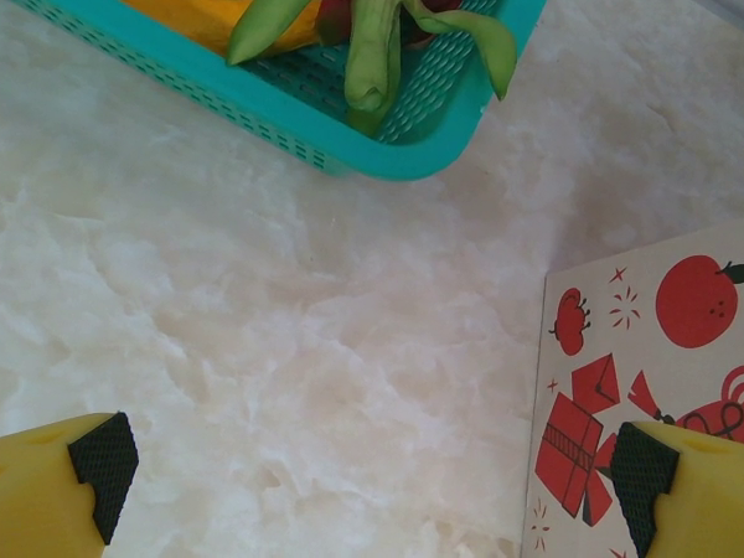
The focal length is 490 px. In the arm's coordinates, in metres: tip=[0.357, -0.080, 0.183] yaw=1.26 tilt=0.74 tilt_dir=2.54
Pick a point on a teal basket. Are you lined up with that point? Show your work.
Teal basket: at (285, 98)
Going straight down, the gripper lands at: (290, 406)
Gap right in the image ≈ -0.017 m
Gap up in the image ≈ 0.112 m
Image right, in the arm's axes = (cos(yaw), sin(yaw)) = (cos(1.26), sin(1.26)) = (0.306, 0.952)
Image up, in the arm's axes = (-sin(yaw), cos(yaw)) = (-0.952, 0.306)
Move = gap right * image right + gap up * image up = -0.017 * (0.306, 0.952) + 0.112 * (-0.952, 0.306) = (-0.112, 0.018) m
New position = tip + move = (0.357, -0.080) + (-0.112, 0.018) = (0.245, -0.062) m
Length of the move = sqrt((-0.112)^2 + 0.018^2) = 0.113 m
Lined up (within 0.02 m)? 0.113 >= 0.02, so no
